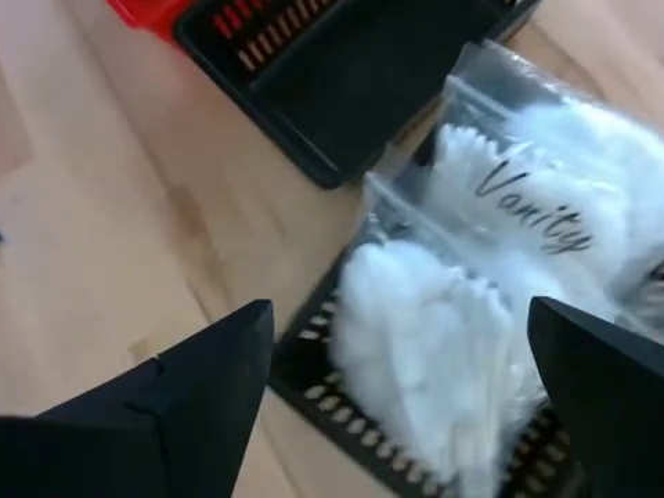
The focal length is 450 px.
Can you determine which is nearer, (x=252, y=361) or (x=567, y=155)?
(x=252, y=361)

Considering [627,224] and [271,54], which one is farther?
[271,54]

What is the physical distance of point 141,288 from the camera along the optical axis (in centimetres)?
24.8

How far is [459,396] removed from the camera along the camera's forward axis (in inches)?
6.04

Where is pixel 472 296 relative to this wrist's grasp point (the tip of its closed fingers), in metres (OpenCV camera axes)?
(0.030, -0.002, 0.048)

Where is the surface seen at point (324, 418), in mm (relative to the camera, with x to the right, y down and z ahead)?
(-3, 64, 171)

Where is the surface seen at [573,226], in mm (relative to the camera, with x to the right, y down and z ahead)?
(84, -8, 150)

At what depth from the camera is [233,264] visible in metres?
0.241

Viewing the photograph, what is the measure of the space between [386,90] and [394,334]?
5.62 inches

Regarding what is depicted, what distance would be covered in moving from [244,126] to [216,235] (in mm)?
64

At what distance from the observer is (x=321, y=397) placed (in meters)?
0.177

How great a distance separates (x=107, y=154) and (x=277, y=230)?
0.114 m

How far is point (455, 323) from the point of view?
0.156 meters

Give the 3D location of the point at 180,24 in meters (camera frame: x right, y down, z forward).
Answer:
(-0.070, -0.104, 0.214)

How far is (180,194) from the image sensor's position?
10.07 inches

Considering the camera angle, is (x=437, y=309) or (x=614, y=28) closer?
(x=437, y=309)

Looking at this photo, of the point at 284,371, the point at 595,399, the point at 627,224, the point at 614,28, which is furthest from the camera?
the point at 614,28

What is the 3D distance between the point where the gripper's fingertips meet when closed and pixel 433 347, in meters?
0.056

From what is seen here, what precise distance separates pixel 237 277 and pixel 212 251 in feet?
0.067

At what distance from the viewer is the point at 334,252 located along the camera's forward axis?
232 millimetres

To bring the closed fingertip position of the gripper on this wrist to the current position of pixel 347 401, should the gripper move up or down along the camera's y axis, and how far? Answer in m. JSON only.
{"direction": "down", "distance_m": 0.042}

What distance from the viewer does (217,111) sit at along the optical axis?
10.33 inches

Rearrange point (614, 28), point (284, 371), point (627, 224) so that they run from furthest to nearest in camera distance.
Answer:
point (614, 28) → point (284, 371) → point (627, 224)

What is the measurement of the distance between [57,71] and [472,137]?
26.2 centimetres

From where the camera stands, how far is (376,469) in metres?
0.163

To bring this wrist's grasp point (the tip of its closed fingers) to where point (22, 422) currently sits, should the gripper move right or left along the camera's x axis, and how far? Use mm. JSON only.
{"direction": "left", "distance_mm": 46}

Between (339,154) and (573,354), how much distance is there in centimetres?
17.9
